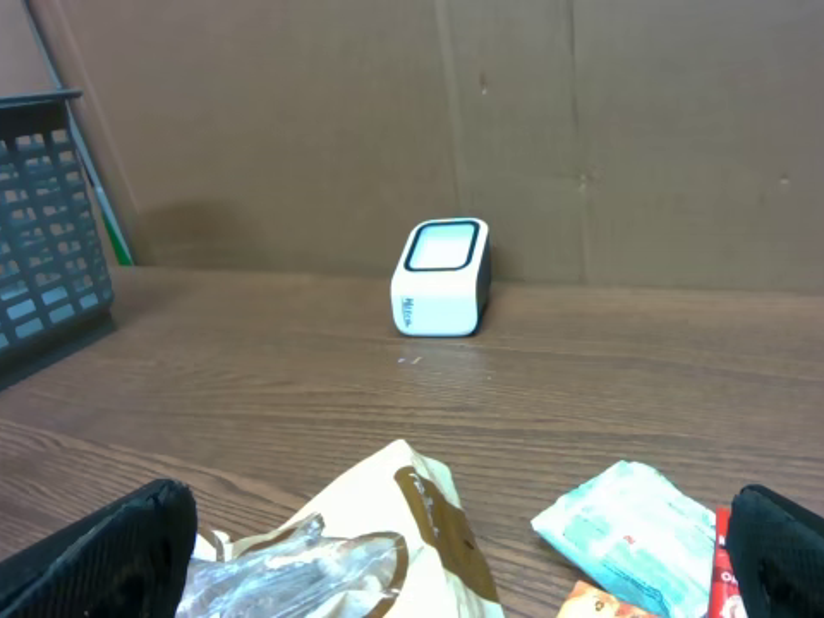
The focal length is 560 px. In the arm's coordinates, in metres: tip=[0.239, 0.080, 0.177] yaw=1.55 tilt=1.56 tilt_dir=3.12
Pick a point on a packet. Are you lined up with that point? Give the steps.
Packet: pixel (627, 526)
Going straight down, the gripper lands: below the image
Error right in the image ~ 0.065 m
Error up in the image ~ 0.144 m
Image right, in the arm's axes = (cos(yaw), sin(yaw)) = (cos(1.55), sin(1.55)) = (0.021, 1.000)
Image up, in the arm's axes = (-sin(yaw), cos(yaw)) = (-1.000, 0.021)
Move = error right * image right + error up * image up = 0.065 * (0.021, 1.000) + 0.144 * (-1.000, 0.021) = (-0.143, 0.068) m
Goal = tip + move = (0.239, 0.080) + (-0.143, 0.068) = (0.096, 0.148) m
Length of the move = sqrt((-0.143)**2 + 0.068**2) = 0.158 m
Lined up (within 0.02 m)? 0.158 >= 0.02, so no
